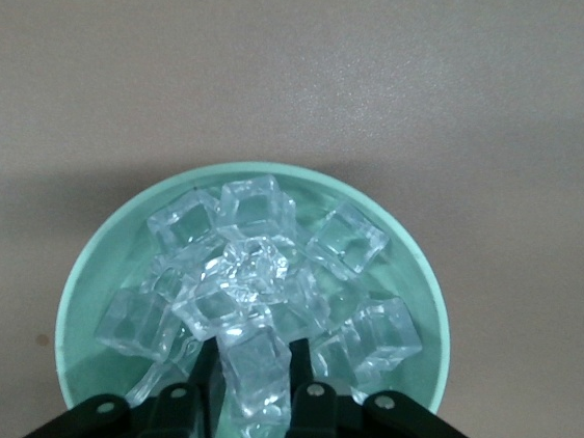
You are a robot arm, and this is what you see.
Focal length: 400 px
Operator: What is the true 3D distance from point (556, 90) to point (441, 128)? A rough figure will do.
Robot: about 2 in
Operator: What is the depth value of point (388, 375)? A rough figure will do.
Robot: about 6 in
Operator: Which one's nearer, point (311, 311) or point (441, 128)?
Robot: point (311, 311)
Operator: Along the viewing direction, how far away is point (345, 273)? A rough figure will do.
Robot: about 6 in
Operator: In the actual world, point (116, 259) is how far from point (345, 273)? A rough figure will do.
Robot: about 3 in
